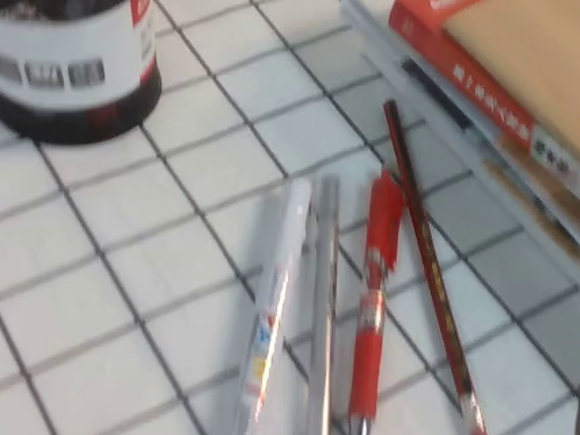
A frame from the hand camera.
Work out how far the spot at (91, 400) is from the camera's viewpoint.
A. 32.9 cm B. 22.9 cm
A.
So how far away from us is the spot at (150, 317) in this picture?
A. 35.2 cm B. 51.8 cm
A.
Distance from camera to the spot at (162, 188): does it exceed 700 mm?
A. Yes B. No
B.
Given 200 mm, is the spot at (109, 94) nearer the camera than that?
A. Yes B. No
B.
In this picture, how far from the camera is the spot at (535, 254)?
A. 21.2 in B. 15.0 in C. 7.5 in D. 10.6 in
B.
